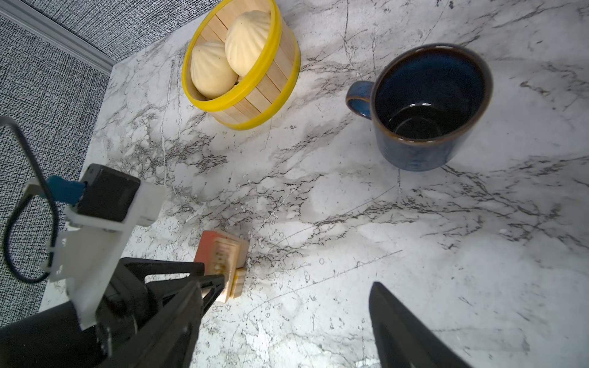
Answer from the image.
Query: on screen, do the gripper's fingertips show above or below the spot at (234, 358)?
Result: The gripper's fingertips appear above the spot at (234, 358) in the photo.
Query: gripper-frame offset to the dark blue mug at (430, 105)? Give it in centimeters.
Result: Shift 12.5 centimeters right, 5.9 centimeters up and 11.8 centimeters forward.
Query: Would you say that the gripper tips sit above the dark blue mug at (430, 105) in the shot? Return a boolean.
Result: False.
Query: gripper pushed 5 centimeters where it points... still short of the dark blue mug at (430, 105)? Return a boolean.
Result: True
